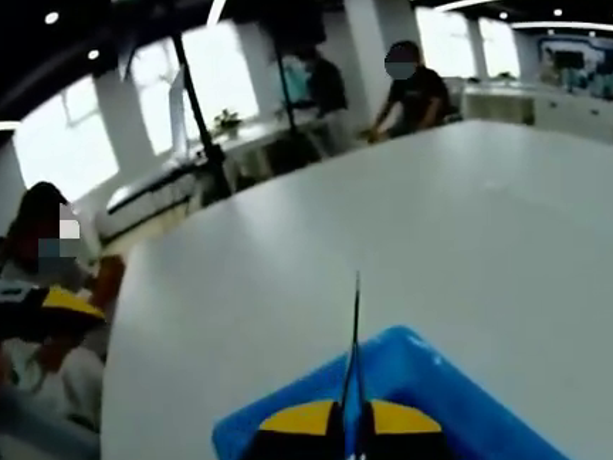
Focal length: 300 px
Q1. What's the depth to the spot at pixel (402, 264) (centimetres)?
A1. 29.9 cm

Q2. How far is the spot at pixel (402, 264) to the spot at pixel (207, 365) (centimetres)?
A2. 21.7 cm

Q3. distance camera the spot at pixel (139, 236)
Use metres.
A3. 3.294 m

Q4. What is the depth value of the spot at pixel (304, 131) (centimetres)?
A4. 199.8 cm

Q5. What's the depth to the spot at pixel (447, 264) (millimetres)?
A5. 276 mm

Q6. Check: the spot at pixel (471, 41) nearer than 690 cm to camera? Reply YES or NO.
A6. YES

